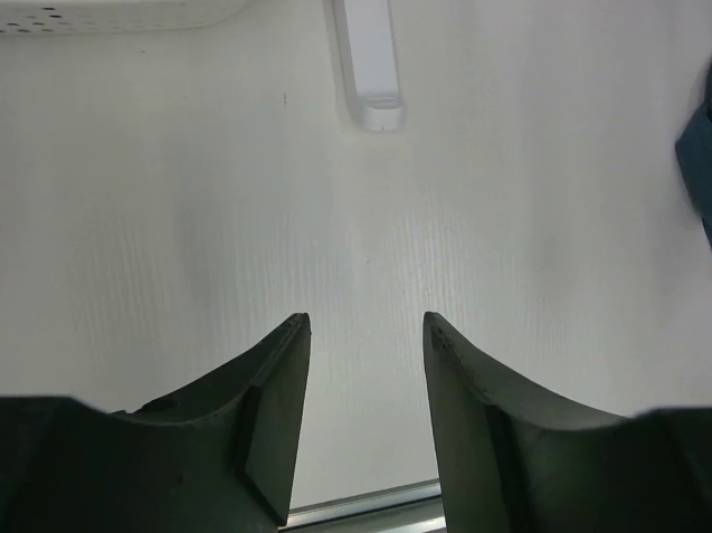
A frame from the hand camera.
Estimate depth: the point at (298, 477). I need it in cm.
Its depth is about 29.9 cm.
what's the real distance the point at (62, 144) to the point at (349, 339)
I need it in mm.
About 210 mm apart.
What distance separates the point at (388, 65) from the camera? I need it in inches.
10.8 in or so.
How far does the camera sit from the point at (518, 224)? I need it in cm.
Approximately 32.5 cm.
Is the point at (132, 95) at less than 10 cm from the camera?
no
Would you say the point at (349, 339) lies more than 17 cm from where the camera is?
yes
